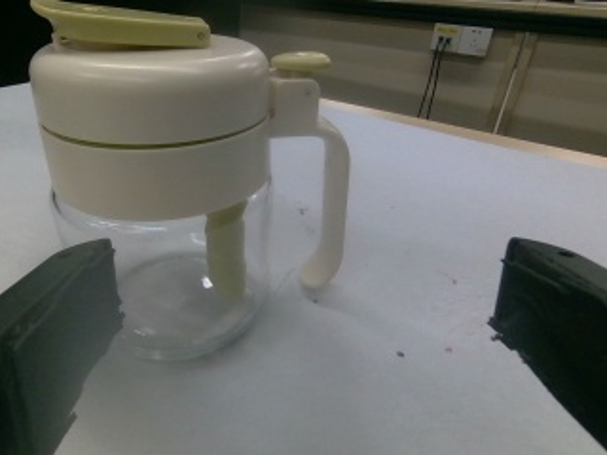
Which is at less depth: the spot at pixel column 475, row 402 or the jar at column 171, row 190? the jar at column 171, row 190
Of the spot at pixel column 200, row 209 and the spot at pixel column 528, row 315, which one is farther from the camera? the spot at pixel column 200, row 209
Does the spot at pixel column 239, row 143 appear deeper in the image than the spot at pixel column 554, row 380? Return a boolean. true
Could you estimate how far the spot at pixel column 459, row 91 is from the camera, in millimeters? approximately 1389 millimetres
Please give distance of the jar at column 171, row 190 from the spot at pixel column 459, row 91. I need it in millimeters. approximately 1446 millimetres
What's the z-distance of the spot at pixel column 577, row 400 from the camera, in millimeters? approximately 79 millimetres
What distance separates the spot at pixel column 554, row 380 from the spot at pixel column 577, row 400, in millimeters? approximately 5 millimetres
